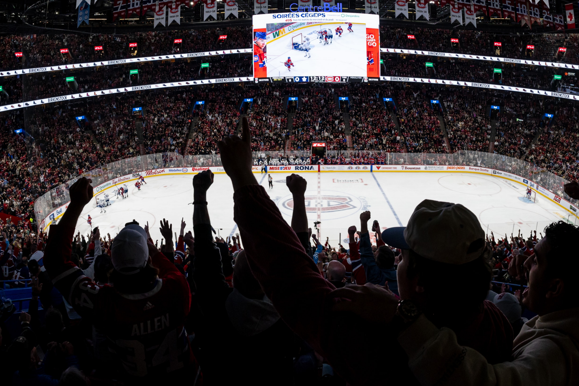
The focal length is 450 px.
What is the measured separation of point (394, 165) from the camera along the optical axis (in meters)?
35.3

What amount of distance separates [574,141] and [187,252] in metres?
32.8

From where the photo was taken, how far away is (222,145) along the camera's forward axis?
166 centimetres

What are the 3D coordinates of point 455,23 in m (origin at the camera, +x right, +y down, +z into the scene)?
(14.24, -14.53, 37.95)

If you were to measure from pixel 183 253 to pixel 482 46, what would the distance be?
4030 centimetres

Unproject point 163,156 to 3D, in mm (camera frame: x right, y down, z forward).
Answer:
(-9558, -2757, 35229)

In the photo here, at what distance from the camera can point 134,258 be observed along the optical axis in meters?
2.86

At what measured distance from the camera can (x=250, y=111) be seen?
42887mm

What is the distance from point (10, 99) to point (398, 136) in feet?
97.6

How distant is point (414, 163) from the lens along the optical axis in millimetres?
35077

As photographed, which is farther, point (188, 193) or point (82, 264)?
point (188, 193)

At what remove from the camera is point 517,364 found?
1239 mm

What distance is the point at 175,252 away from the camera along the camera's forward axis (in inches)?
341

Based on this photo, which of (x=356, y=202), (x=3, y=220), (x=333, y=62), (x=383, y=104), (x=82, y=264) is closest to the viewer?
(x=82, y=264)

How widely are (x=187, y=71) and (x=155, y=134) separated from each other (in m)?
8.34

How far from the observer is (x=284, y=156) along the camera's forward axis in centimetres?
3614

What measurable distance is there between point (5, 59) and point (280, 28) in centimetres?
2007

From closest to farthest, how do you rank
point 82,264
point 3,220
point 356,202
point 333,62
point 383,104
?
1. point 82,264
2. point 3,220
3. point 356,202
4. point 333,62
5. point 383,104

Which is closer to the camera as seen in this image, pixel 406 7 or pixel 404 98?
pixel 406 7

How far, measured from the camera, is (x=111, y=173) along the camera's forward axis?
32.0 metres

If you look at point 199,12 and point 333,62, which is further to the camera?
point 199,12

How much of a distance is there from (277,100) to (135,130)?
43.0 feet

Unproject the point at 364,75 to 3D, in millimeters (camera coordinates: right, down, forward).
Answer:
(5946, -9289, 35357)
